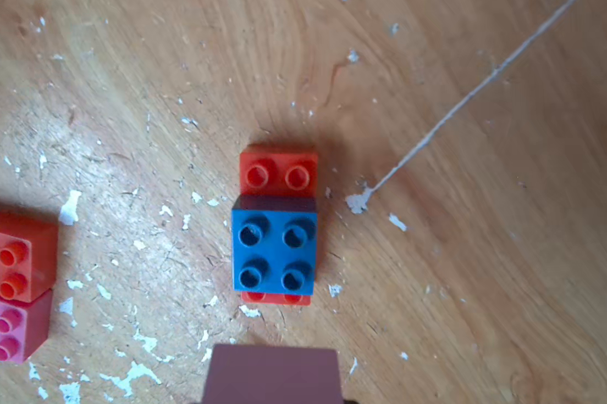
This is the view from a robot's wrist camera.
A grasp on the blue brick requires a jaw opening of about three centimetres.
